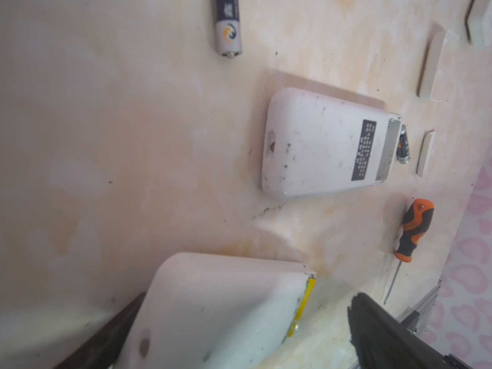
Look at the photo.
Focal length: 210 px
Prompt: Would a hand coming straight in from the right edge of the frame pass the screwdriver @ (414, 229)'s horizontal position before reaching the black battery @ (228, 29)'s?
Response: Yes.

Prompt: If the robot visits the screwdriver @ (414, 229) first and then the black battery @ (228, 29), which way does it travel between them, left or right?
Response: Left.

Prompt: Would an on-camera flash light the screwdriver @ (414, 229) more strongly than the black battery @ (228, 29)?
Response: No.

Prompt: If a level laser beam moves upward across the image from its bottom, which of the screwdriver @ (414, 229) or the black battery @ (228, 29) does it cross first?
Response: The screwdriver.

